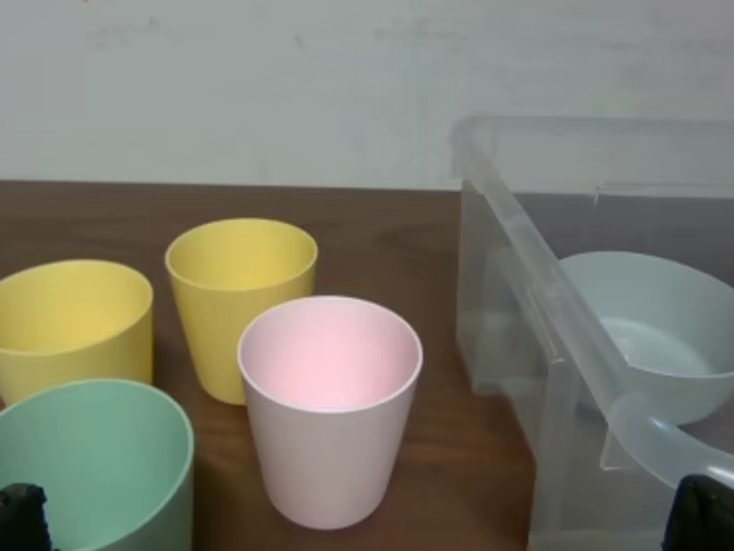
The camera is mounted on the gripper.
Does the pink cup at (330, 346) measure less than 10 centimeters from side to side? Answer in JSON.

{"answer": true}

Along whichever side is longest, how long is the pink cup at (330, 346), in centimetres? Answer in JSON.

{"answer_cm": 9.8}

Can you measure the pink cup at (330, 346) to the mint cup at (94, 442), in centimetres? Answer in JSON.

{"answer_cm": 10.9}

Camera-to-pink cup at (330, 346) range, in centimetres? Answer in JSON.

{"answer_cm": 30.4}

